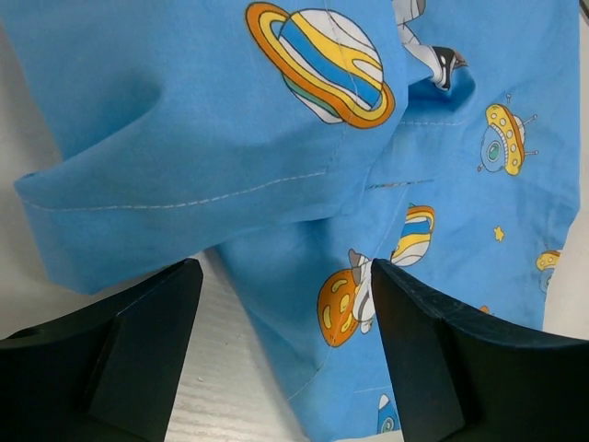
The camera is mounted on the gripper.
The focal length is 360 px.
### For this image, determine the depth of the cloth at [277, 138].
10.8 centimetres

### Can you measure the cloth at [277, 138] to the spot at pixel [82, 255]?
6.7 centimetres

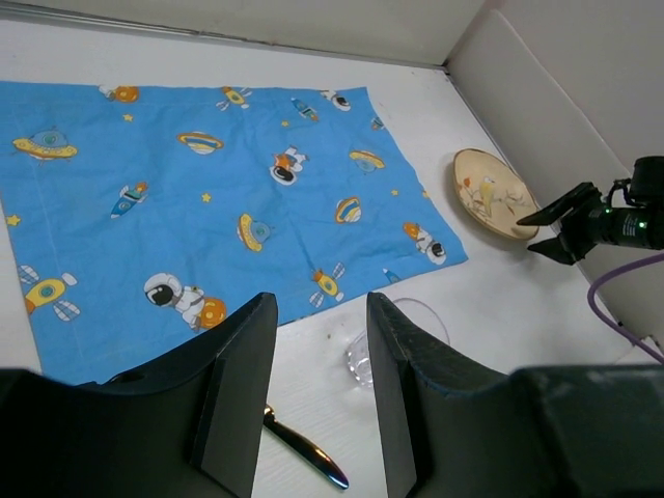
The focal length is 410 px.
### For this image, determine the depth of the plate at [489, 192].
74.3 centimetres

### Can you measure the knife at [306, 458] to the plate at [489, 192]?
56.6 centimetres

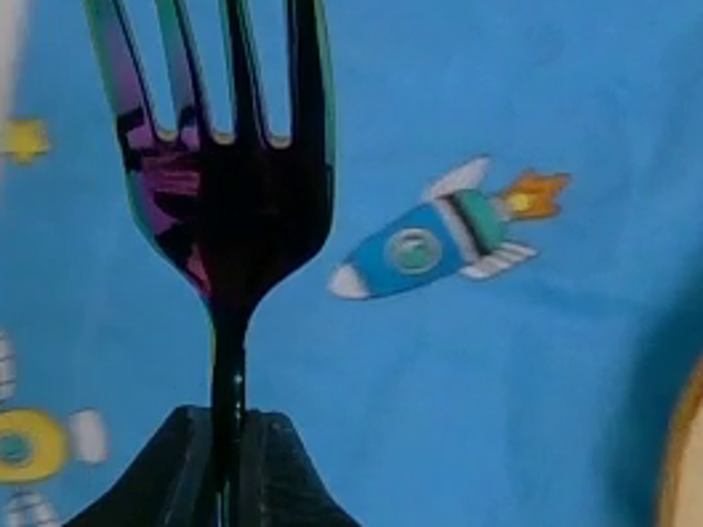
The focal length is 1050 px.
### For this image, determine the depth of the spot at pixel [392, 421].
26.5 centimetres

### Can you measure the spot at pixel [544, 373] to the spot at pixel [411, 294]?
3.9 centimetres

